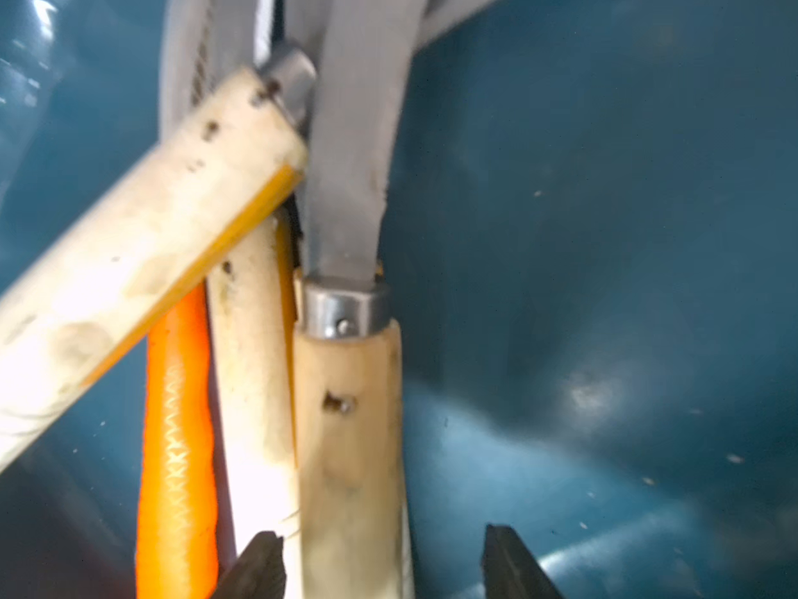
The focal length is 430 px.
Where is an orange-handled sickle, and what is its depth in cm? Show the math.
Position in the image: (178, 510)
Edge pixels: (142, 475), (213, 475)
Size in pixels = 213 - 142 = 71 px
True size ≈ 2.2 cm
Depth = focal length · true size / size in pixels = 430 · 2.2 / 71 = 13.3 cm
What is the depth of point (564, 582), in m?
0.12
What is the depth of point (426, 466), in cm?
12.5
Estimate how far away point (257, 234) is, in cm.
9.5
